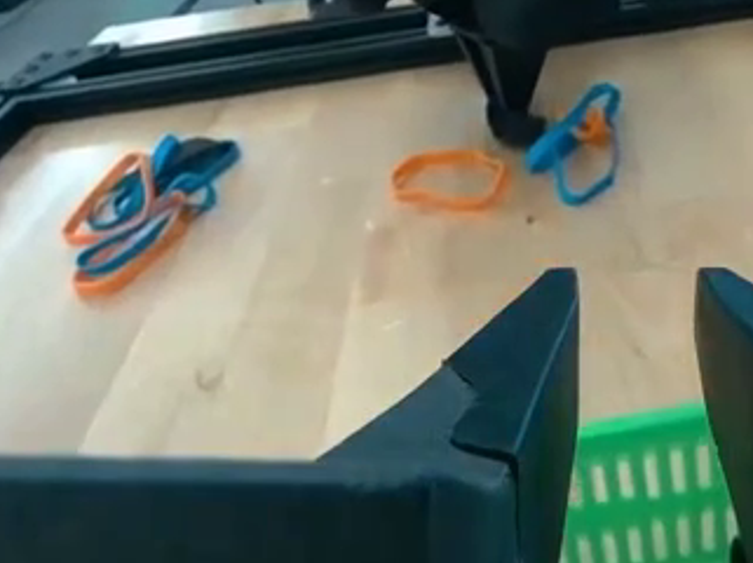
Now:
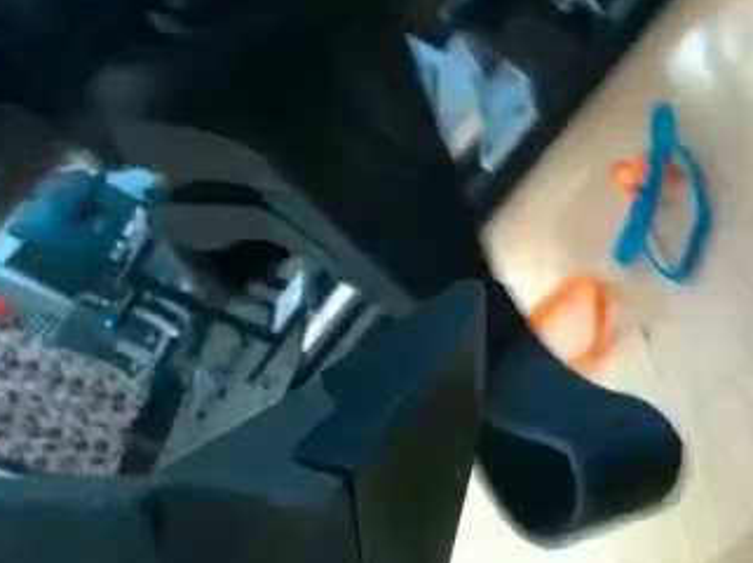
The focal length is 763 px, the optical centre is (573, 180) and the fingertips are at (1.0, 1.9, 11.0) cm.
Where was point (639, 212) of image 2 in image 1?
[560, 145]
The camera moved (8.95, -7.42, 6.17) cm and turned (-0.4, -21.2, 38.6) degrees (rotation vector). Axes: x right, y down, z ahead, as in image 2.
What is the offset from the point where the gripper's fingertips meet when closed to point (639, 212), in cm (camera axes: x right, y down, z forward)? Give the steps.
Same point in image 1: (560, 145)
Lens distortion: small
With the camera's turn undone = (560, 145) rotated by (0.4, 21.2, -38.6) degrees = (809, 59)
Shift in x = 809 - 639 = 170 px
Pixels from centre = 809 - 573 = 236 px
Depth = (focal length × move right - pixels from centre × move ahead) / shift = (763 × 8.95 - 236 × 6.17) / 170 = (6828.85 - 1456.12) / 170 = 5372.73 / 170 = 31.6 cm
Right of the camera = (x - centre x) × depth / focal length = (639 - 573) × 31.6 / 763 = 2.7 cm
Down from the camera = (y - centre y) × depth / focal length = (212 - 180) × 31.6 / 763 = 1.3 cm
From the fingertips = (right, down, depth) - fingertips = (2.7, 1.3, 31.6) - (1.0, 1.9, 11.0) = (1.7, -0.6, 20.6) cm
Between the fingers? no
